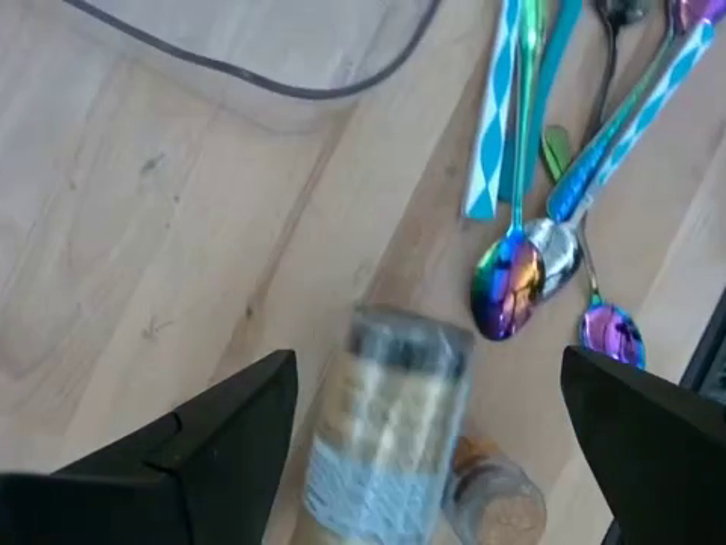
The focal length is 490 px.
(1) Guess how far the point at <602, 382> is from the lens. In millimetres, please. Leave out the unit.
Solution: 88
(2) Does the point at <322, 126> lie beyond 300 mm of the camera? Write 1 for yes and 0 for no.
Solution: 0
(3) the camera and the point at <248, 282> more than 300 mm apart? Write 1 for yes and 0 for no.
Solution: 0
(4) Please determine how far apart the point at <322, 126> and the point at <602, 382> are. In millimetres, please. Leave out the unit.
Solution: 178
